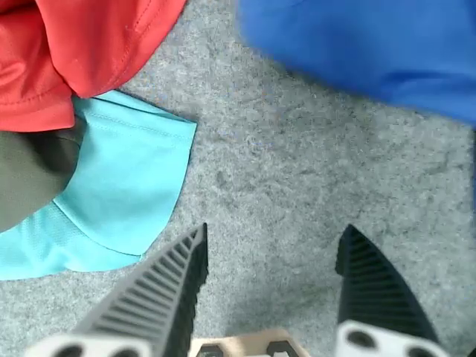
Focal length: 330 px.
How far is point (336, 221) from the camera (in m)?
0.239
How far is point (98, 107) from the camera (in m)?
0.213
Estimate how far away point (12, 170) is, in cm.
18.1
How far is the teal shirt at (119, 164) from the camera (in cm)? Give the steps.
Actual size ≈ 12.8 cm
Edge pixels: (58, 272), (153, 106)
Size in pixels = sqrt((153 - 58)^2 + (272 - 106)^2) = 191 px
Distance = focal length * actual size / size in pixels = 330 * 12.8 / 191 = 22.1 cm
